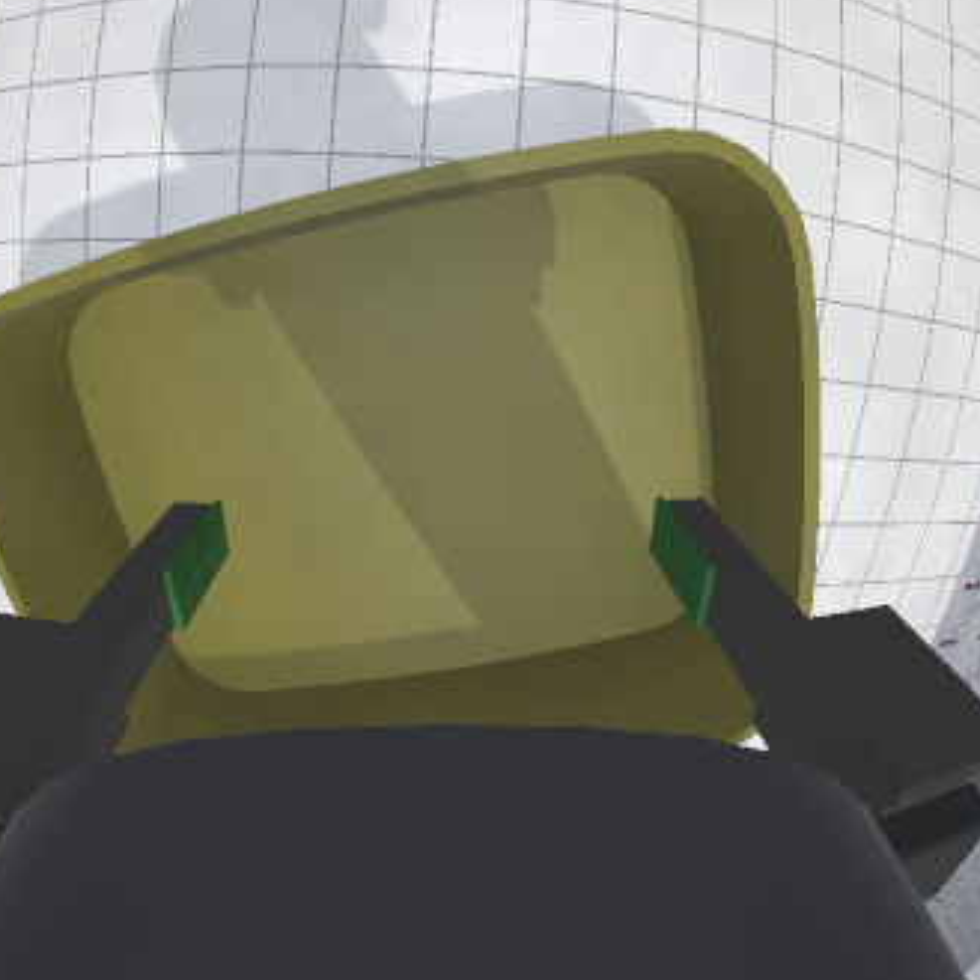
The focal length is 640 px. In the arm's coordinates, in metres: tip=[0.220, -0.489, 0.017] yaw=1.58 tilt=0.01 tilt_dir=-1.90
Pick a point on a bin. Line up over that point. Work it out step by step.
Bin: pixel (418, 436)
Going straight down, the gripper lands at: (441, 388)
Offset right in the image: about -0.009 m
Offset up in the image: about -0.018 m
Image right, in the arm's axes = (cos(yaw), sin(yaw)) = (cos(1.58), sin(1.58)) = (-0.009, 1.000)
Image up, in the arm's axes = (-sin(yaw), cos(yaw)) = (-1.000, -0.009)
Move = offset right * image right + offset up * image up = -0.009 * (-0.009, 1.000) + (-0.018) * (-1.000, -0.009) = (0.018, -0.009) m
New position = tip + move = (0.220, -0.489) + (0.018, -0.009) = (0.238, -0.498) m
Distance to move = sqrt(0.018^2 + (-0.009)^2) = 0.02012 m
Lined up before moving (within 0.02 m)? 0.02012 >= 0.02, so no
